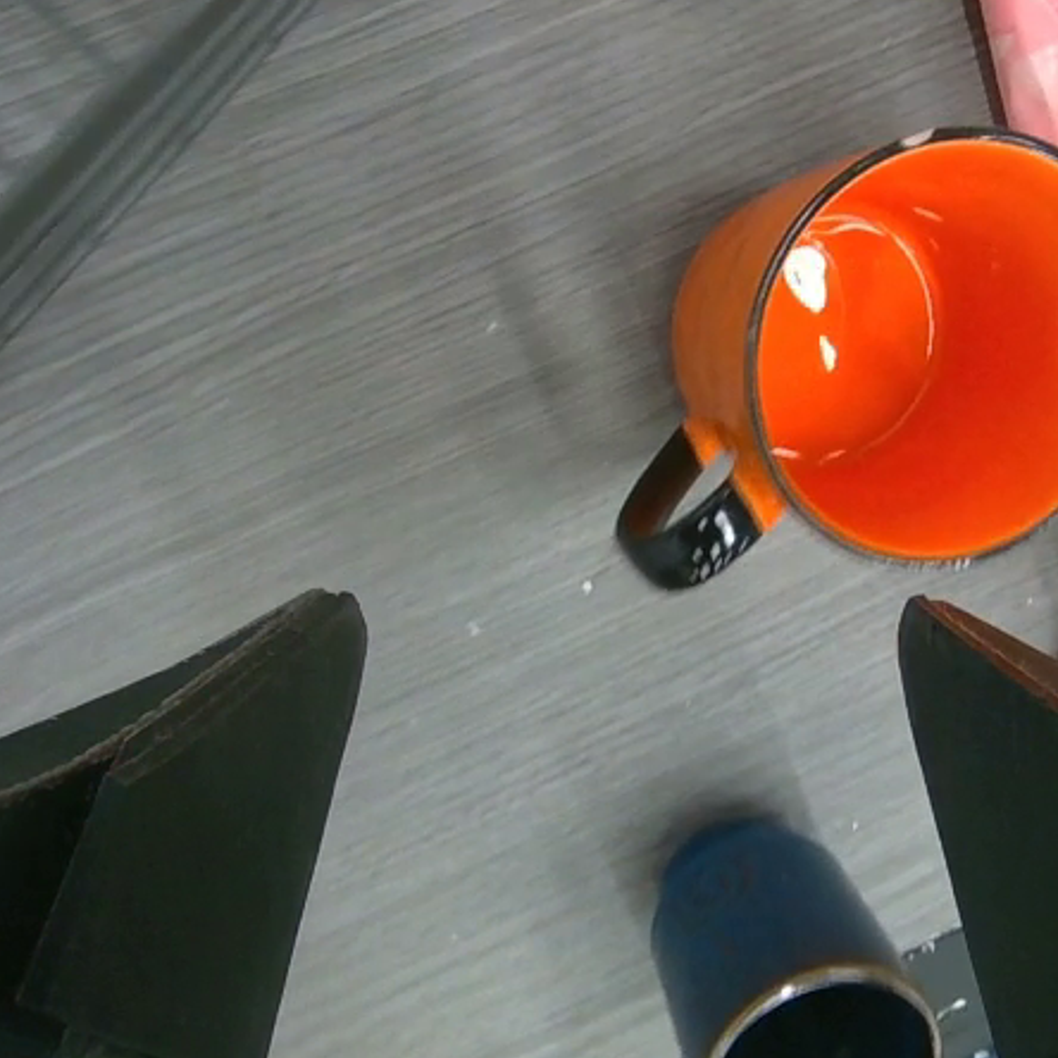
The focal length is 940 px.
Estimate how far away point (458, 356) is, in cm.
24.9
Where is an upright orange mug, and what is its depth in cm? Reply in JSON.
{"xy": [935, 344], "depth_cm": 26.4}
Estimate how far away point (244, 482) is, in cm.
24.6
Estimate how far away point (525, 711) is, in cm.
27.6
